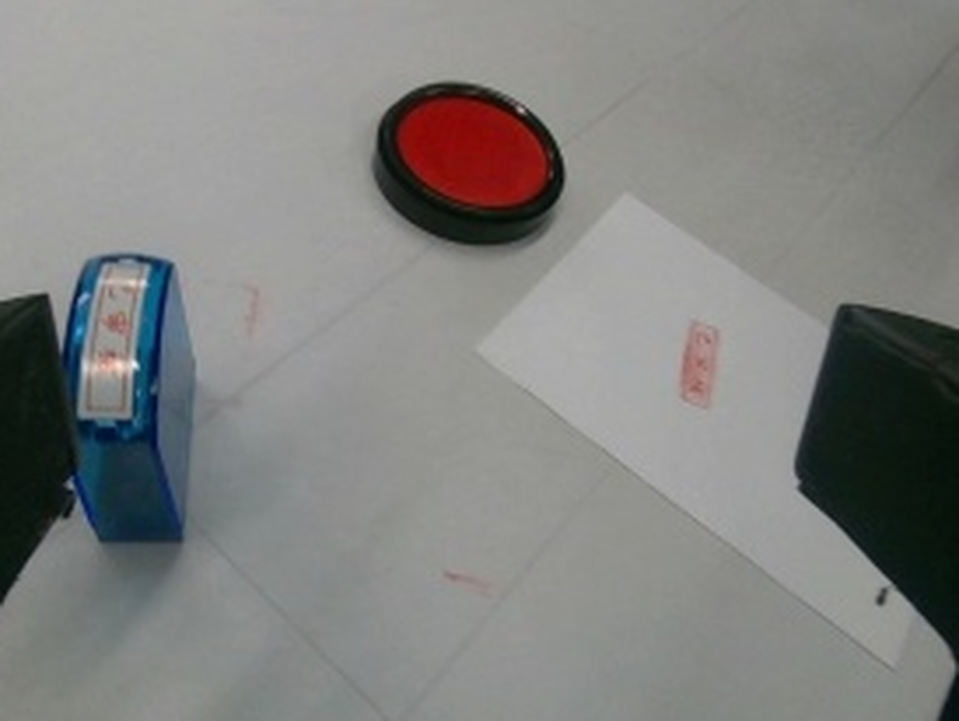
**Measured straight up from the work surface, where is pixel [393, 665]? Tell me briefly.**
It's 0.000 meters up.

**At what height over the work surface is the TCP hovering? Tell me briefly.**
I'd estimate 0.102 meters.

